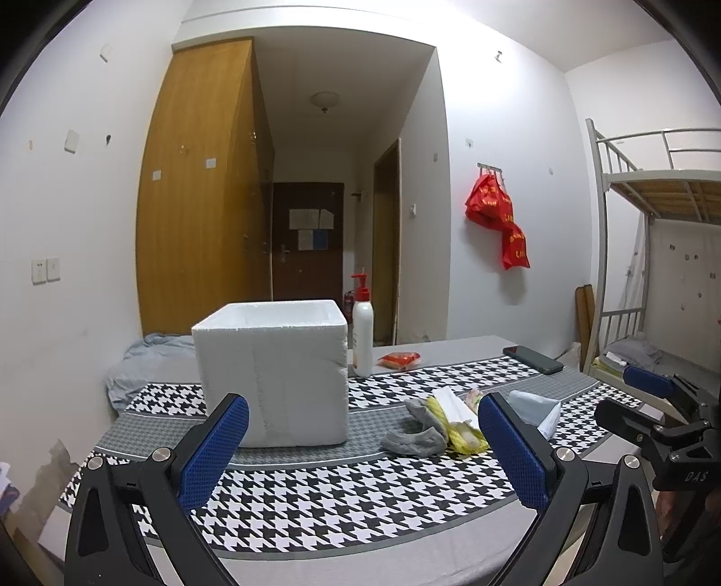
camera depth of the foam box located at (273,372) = 294 millimeters
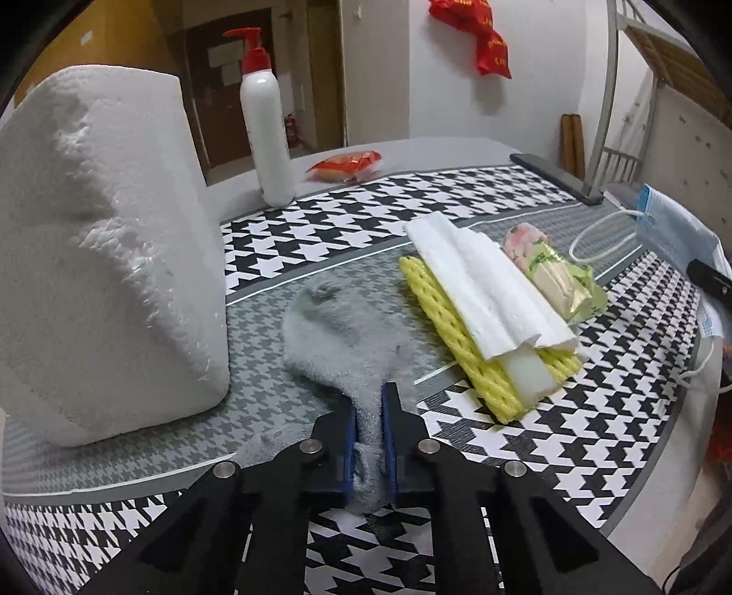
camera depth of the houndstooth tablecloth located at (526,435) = 115 millimeters
